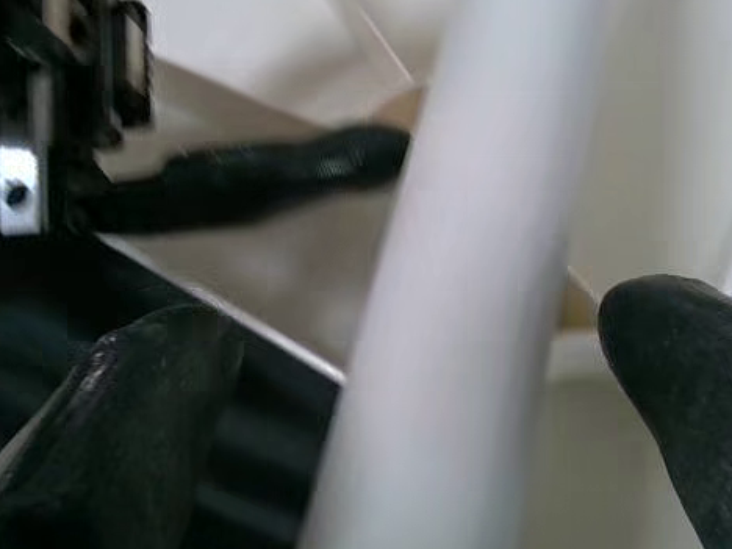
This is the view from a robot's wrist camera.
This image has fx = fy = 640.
Prompt: From this vantage point, how far off is the surface at x=448, y=485? A rough figure will do.
Response: 3 in

Prompt: Where along the depth axis is the surface at x=202, y=451, counting from the camera? A rough figure will do.
Response: 3 in

Prompt: In this photo, does the surface at x=437, y=86 lie less than 8.5 in from the point the shot was taken from? True or false?
Response: true

Prompt: Relative to the camera, is the surface at x=516, y=232 nearer than the surface at x=143, y=495? True or false?
Response: false

Prompt: Could you work out the distance between the surface at x=391, y=133 and the surface at x=202, y=451? A rough figure will do.
Response: 3 in

Prompt: What distance is the surface at x=391, y=133 from the camera at? A rough figure will do.
Response: 6 in

Prompt: Does the surface at x=679, y=360 fall at a range of less than 1.4 in from the camera? True or false?
Response: false

